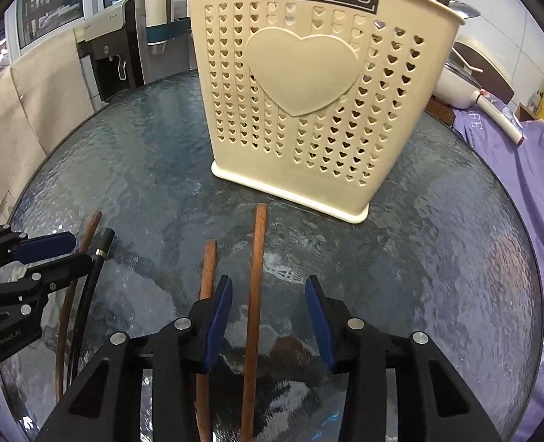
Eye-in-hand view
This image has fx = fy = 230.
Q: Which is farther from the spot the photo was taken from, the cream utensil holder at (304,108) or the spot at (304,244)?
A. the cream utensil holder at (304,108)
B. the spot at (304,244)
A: B.
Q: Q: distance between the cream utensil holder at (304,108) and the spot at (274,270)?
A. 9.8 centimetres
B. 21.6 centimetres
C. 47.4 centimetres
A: A.
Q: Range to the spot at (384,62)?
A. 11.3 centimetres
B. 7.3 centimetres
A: B.
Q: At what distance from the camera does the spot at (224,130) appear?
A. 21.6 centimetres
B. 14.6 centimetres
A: B.
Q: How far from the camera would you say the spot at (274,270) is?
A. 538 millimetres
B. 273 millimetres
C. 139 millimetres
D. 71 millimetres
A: C.
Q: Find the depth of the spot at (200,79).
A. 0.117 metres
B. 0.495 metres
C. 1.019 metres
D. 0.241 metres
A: A.
